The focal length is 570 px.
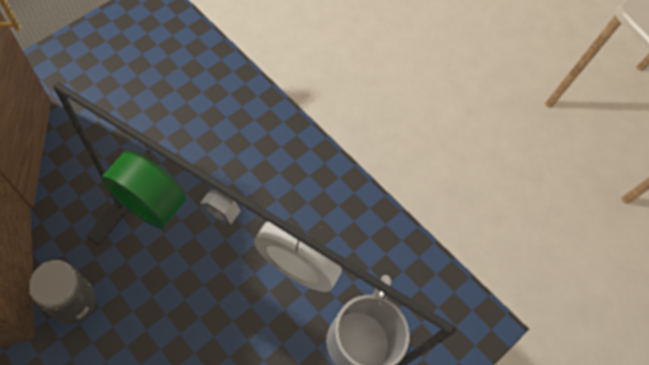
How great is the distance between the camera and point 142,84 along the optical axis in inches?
46.01

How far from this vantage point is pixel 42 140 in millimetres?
1073

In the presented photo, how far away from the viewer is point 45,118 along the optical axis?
1089 millimetres

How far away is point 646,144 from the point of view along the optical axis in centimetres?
201.9

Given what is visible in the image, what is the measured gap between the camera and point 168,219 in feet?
2.43

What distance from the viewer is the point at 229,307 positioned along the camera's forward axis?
0.99 metres
